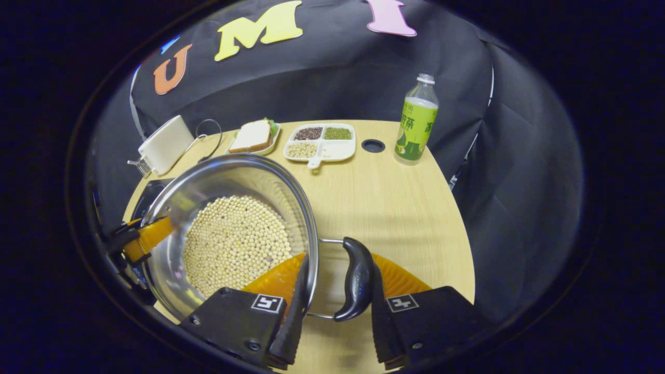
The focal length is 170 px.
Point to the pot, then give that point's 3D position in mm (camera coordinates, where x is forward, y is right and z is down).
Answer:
(228, 176), at (208, -152, -24)

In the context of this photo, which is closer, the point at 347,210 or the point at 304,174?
the point at 347,210

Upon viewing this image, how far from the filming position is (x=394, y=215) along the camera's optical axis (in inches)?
10.21

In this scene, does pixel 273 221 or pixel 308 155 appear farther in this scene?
pixel 308 155

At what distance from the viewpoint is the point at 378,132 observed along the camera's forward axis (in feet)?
1.410

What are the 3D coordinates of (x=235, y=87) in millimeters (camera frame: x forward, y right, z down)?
(438, -379, -450)

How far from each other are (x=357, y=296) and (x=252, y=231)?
16.8 cm

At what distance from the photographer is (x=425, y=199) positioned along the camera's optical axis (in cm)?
27.4

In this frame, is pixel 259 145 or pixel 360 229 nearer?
pixel 360 229

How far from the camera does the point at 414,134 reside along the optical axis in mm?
273

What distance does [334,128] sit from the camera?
42.6 centimetres

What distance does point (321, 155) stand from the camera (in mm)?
354

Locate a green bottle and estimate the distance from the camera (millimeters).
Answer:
(415, 122), 252 millimeters

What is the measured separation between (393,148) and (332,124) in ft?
0.598

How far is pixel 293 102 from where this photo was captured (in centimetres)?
53.2

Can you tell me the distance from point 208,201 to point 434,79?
2.544 ft

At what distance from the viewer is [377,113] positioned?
57.4cm

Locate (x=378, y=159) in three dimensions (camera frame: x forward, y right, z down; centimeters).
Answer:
(35.3, 9.8, -7.9)

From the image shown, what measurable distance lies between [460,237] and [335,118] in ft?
1.963
